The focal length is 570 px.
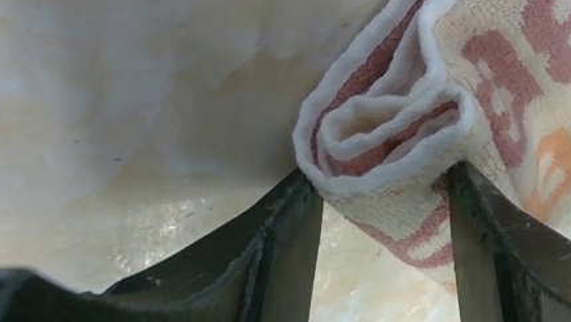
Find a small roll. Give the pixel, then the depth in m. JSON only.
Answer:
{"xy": [386, 133], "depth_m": 0.130}

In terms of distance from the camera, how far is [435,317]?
0.24m

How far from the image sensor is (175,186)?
0.441ft

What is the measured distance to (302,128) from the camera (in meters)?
0.14

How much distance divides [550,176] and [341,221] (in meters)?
0.08

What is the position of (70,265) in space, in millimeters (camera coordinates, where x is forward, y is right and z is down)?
(133, -45, 22)

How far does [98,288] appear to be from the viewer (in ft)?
0.46

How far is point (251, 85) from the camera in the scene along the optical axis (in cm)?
12.8

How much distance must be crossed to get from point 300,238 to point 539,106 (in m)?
0.10

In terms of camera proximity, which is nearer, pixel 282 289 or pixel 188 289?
pixel 188 289

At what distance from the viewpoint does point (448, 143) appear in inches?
5.03

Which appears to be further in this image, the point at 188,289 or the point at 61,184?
the point at 61,184

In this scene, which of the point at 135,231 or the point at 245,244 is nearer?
the point at 245,244

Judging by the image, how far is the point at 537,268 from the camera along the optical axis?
0.08m

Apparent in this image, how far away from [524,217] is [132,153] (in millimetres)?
79

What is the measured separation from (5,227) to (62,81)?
1.27 inches

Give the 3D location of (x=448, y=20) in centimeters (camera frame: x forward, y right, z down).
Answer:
(13.1, 3.9, -3.4)

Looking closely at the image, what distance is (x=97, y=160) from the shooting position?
12.1 centimetres
